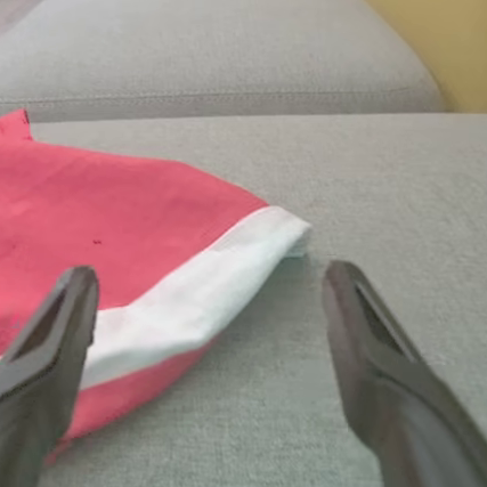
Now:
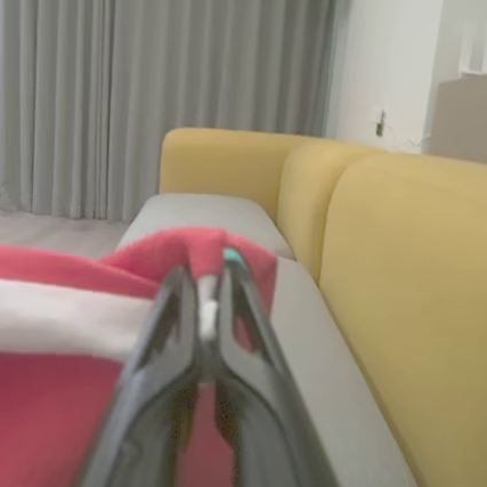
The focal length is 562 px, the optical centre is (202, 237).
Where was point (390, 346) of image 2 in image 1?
out of view
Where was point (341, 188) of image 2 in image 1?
out of view
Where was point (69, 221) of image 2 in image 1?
out of view
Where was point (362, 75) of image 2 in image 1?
out of view
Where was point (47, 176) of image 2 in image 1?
out of view
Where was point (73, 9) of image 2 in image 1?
out of view
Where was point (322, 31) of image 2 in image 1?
out of view
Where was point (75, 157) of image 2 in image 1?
out of view
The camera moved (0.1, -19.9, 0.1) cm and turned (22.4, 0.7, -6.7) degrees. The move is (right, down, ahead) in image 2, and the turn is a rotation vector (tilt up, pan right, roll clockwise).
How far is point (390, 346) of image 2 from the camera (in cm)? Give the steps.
Match in image 1: out of view, so can't triangulate
Depth ≈ 91.8 cm
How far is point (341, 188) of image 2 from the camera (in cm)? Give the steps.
Match in image 1: out of view, so can't triangulate
Depth ≈ 149.8 cm
